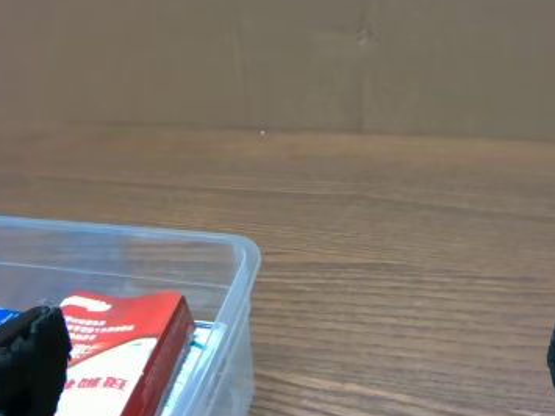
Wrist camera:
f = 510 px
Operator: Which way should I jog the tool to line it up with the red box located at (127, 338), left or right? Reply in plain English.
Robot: The red box located at (127, 338) lies to the gripper's left.
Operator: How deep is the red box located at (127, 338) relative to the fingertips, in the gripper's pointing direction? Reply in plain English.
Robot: The approach-axis offset between the TCP and the red box located at (127, 338) is 0.116 meters.
